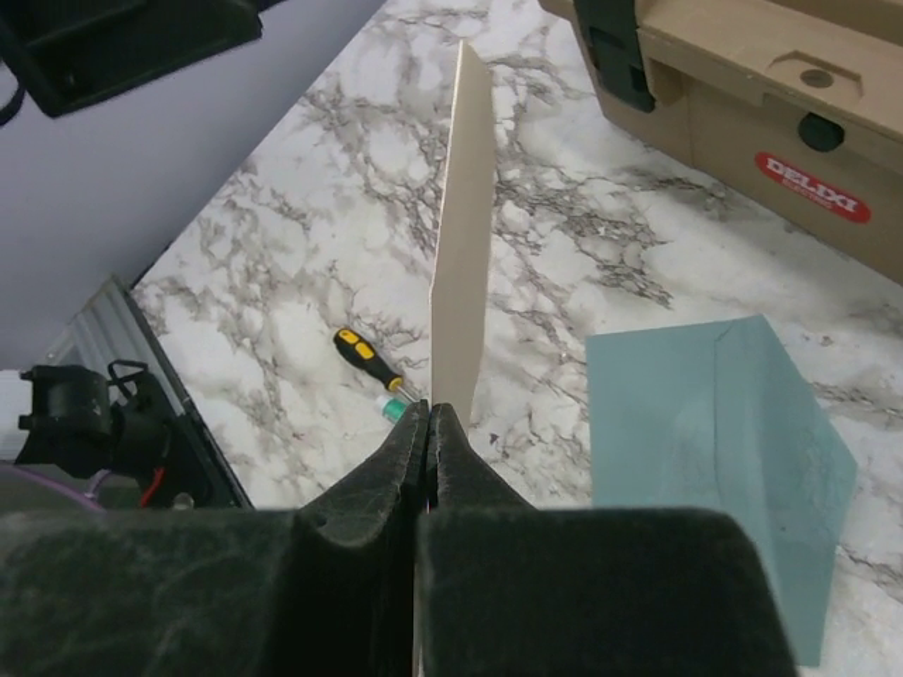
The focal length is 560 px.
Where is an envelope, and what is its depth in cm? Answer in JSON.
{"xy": [707, 419], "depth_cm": 38.4}
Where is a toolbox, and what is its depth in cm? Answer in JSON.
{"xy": [769, 95], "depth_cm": 27.1}
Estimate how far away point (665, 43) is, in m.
0.30
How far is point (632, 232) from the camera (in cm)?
45.7
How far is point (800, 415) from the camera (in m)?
0.36
